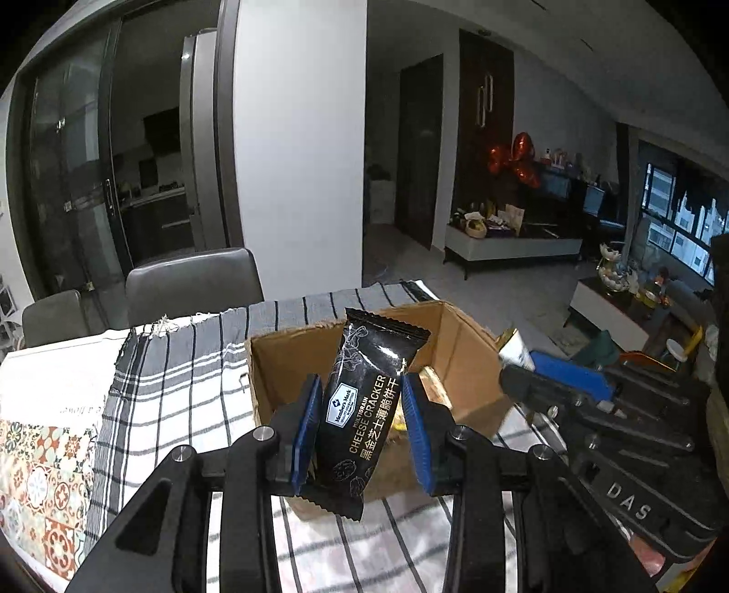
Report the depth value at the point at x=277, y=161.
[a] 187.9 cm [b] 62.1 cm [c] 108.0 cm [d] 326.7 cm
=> [c] 108.0 cm
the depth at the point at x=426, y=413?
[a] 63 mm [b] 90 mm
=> [b] 90 mm
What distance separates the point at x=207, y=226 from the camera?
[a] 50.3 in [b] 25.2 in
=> [a] 50.3 in
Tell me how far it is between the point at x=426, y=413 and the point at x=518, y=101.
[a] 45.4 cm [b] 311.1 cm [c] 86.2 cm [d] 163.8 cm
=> [b] 311.1 cm
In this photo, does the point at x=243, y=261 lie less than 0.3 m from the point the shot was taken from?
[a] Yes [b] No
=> [b] No
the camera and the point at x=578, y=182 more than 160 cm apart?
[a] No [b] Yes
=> [b] Yes
